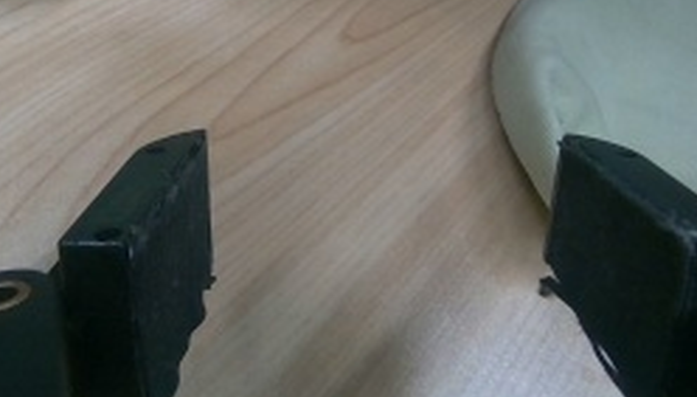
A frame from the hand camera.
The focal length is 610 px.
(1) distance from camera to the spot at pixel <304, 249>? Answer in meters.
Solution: 0.131 m.
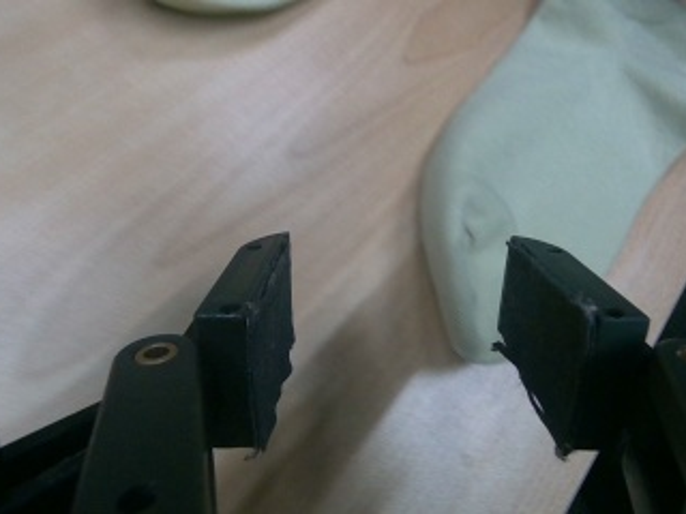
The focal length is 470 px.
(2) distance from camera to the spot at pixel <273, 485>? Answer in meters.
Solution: 0.112 m.
